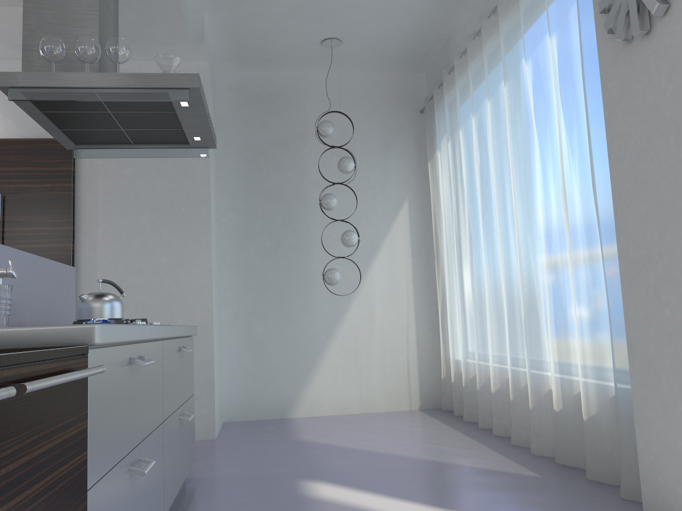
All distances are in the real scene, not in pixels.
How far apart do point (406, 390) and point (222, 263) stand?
222cm

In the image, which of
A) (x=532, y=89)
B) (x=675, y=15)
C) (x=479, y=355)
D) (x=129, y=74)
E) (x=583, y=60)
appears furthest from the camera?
(x=479, y=355)

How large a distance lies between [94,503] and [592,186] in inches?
102

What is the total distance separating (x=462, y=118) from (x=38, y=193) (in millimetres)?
3521

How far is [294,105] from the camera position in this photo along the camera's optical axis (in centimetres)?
609

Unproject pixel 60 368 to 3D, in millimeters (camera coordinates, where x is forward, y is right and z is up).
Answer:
(1317, -624, -253)

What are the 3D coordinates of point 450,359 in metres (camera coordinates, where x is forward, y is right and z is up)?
(5.36, 0.99, -0.95)

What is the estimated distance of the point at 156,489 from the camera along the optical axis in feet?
7.77

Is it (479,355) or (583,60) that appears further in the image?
(479,355)

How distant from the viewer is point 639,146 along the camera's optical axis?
2.54 meters

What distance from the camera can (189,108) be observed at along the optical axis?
3.07 metres

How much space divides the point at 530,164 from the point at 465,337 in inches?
70.1

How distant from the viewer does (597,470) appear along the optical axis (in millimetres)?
3043

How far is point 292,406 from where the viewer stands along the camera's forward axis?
572 cm

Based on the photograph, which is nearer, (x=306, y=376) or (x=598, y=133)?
(x=598, y=133)

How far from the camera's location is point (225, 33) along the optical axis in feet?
17.3

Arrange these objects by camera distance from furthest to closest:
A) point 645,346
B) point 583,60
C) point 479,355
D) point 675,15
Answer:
point 479,355 → point 583,60 → point 645,346 → point 675,15

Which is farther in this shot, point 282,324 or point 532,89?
point 282,324

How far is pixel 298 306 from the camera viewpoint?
585 centimetres

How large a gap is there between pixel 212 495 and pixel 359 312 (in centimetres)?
298

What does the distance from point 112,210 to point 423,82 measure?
345 cm

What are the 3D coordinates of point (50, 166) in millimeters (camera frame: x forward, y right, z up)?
(4813, -2369, 730)

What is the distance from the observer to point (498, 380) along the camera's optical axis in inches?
171
